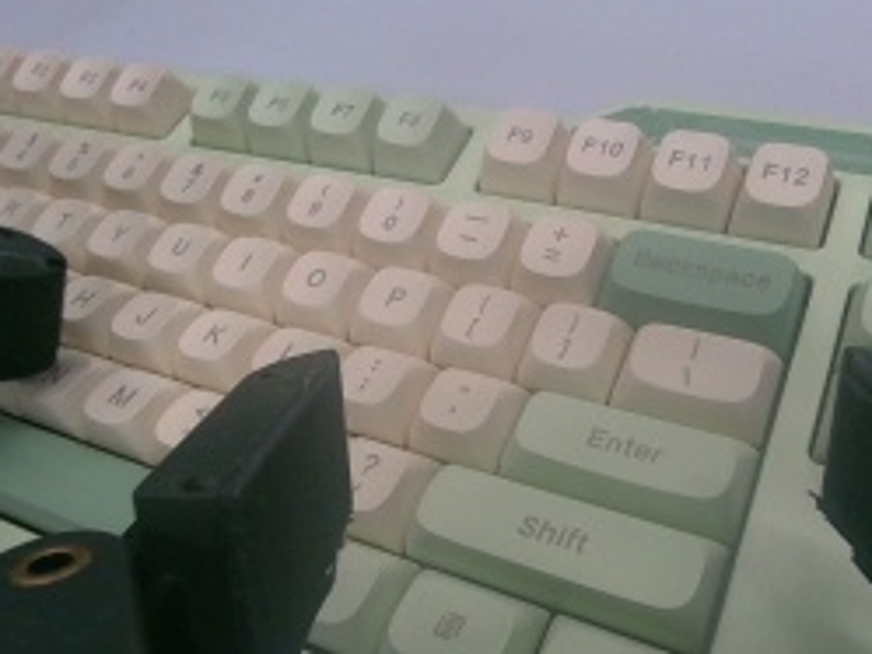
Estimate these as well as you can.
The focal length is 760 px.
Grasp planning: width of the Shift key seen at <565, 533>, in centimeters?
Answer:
1.7 centimeters
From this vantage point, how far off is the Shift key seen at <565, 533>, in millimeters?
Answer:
120 millimeters
